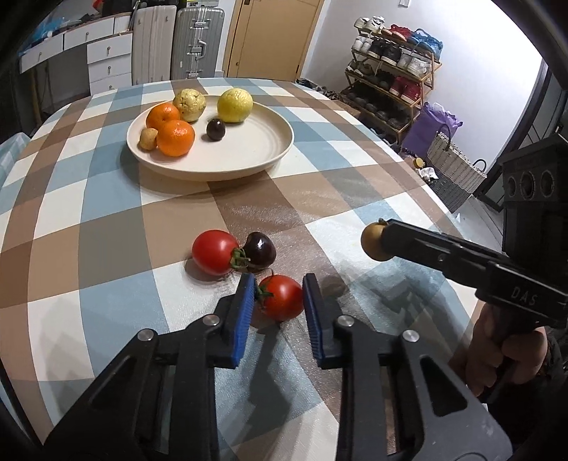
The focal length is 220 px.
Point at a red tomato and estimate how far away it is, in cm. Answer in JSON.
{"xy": [212, 248], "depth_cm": 12.9}
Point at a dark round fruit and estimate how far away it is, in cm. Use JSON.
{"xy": [216, 127], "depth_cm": 22.9}
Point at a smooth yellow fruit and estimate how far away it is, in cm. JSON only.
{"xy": [235, 103], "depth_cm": 24.8}
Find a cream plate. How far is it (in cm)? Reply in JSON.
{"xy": [253, 144], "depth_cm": 25.3}
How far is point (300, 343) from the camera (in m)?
0.127
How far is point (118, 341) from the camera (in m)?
0.094
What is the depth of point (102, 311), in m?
0.102
